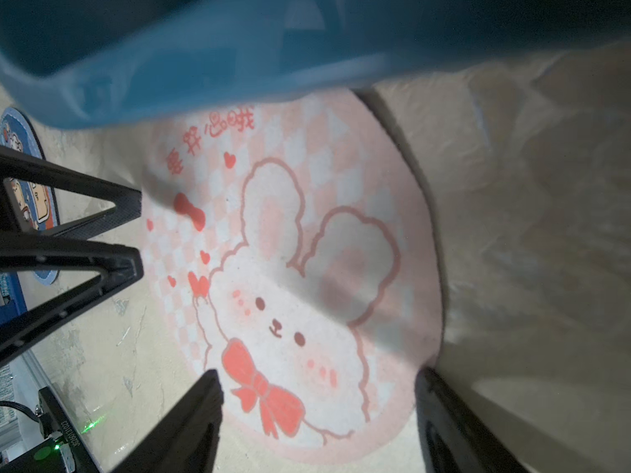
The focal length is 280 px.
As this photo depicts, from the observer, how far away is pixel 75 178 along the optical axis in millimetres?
159

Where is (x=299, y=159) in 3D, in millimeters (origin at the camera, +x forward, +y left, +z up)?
(105, 6, 27)

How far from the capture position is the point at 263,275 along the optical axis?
0.422ft

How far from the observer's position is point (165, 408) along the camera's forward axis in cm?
21.4

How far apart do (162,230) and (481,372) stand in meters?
0.168

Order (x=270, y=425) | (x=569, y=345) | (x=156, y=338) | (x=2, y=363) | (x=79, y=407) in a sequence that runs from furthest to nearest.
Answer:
(x=79, y=407)
(x=156, y=338)
(x=270, y=425)
(x=2, y=363)
(x=569, y=345)

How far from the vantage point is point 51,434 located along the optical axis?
1.292 feet

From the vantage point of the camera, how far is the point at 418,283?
9.1 centimetres

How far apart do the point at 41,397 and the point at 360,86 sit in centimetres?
58.5

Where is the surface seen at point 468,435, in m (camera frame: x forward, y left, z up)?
(0.067, -0.036, -0.044)

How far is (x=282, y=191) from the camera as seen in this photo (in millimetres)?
113

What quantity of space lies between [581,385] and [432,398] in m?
0.037

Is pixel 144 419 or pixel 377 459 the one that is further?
pixel 144 419

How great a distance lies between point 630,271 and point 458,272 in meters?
0.036

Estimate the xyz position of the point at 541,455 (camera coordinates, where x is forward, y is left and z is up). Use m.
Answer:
(0.081, -0.065, -0.059)

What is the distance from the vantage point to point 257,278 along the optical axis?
13.1 centimetres

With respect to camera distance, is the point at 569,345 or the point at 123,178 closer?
the point at 569,345

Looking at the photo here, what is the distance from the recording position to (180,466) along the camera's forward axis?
7.1 cm

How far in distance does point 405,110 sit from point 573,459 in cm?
10.2

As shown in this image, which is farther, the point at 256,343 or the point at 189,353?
the point at 189,353

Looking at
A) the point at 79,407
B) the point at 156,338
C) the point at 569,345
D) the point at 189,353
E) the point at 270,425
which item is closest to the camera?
the point at 569,345

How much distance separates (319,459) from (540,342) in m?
0.108

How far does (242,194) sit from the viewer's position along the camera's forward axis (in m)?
0.125
